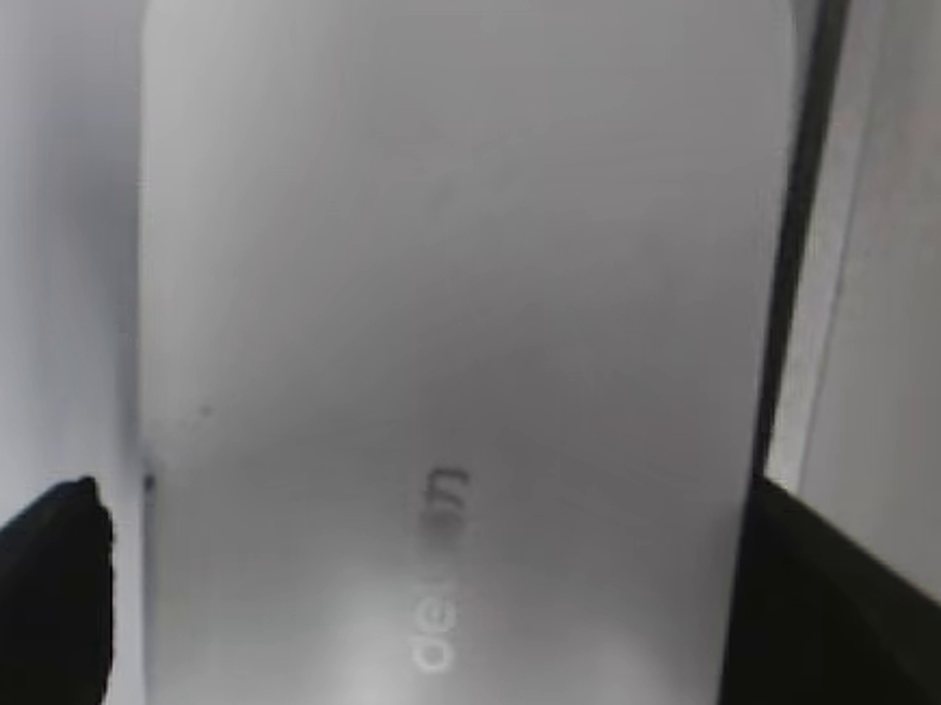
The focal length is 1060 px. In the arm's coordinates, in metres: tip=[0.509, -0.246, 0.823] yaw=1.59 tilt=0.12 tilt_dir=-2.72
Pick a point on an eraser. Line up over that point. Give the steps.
Eraser: at (461, 388)
Spot straight below the gripper: (401, 546)
Gap right in the picture ≈ 0.005 m
Gap up in the picture ≈ 0.022 m
Picture right, in the arm's axes = (cos(yaw), sin(yaw)) = (cos(1.59), sin(1.59)) = (-0.019, 1.000)
Picture up, in the arm's axes = (-sin(yaw), cos(yaw)) = (-1.000, -0.019)
Move = gap right × picture right + gap up × picture up = 0.005 × (-0.019, 1.000) + 0.022 × (-1.000, -0.019) = (-0.022, 0.005) m
Goal = tip + move = (0.509, -0.246) + (-0.022, 0.005) = (0.487, -0.241) m
Distance to move = √((-0.022)² + 0.005²) = 0.023 m
Already lined up (within 0.02 m)? 0.023 ≥ 0.02, so no
